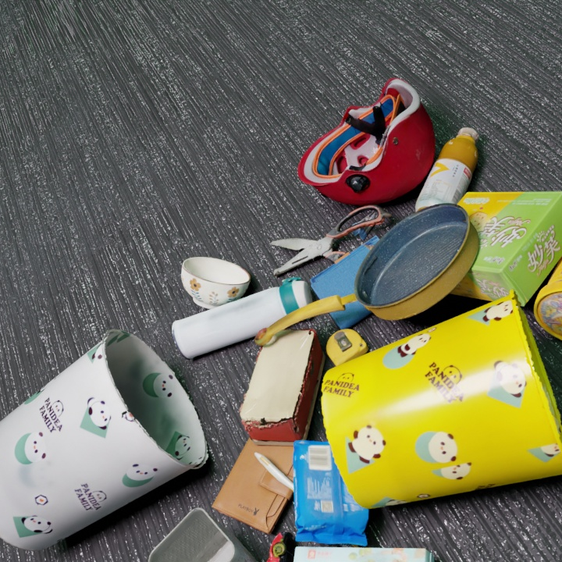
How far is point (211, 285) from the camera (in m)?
1.17
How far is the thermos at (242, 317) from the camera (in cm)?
114.9
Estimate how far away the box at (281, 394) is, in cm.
103.2
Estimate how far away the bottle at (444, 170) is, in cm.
119.3
